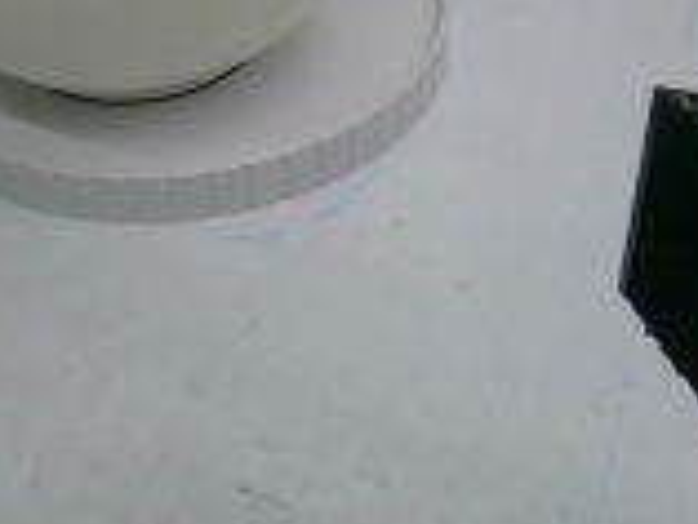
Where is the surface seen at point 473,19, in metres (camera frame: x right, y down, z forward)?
(0.039, -0.078, 0.313)

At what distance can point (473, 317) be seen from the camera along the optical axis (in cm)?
22.1

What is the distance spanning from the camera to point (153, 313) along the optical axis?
0.717ft

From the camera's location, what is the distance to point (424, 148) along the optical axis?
0.266m

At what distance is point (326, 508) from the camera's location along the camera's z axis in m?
0.185

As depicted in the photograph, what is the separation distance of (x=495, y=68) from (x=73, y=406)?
164 mm

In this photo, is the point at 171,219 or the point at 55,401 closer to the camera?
the point at 55,401

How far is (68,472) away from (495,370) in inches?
3.55

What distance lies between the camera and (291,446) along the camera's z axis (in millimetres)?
195

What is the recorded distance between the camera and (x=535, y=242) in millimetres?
240

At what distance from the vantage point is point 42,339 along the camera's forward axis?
0.695 feet

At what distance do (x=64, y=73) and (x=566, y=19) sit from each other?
0.165 m

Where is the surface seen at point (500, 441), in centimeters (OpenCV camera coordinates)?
(2.9, 3.5, 19.7)

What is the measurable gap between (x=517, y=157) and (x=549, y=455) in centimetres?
9.5

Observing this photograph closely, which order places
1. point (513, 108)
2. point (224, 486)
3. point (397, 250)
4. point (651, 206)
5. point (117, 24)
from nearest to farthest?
point (651, 206)
point (224, 486)
point (117, 24)
point (397, 250)
point (513, 108)

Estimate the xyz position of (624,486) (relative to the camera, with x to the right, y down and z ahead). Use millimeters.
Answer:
(50, 41, 191)

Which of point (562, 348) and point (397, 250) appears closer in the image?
point (562, 348)

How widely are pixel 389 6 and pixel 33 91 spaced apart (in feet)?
0.359

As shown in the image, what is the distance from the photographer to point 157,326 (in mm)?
216

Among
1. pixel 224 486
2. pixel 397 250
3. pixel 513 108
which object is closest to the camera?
pixel 224 486

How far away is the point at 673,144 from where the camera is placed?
10.8cm

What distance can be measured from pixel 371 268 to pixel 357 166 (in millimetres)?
38
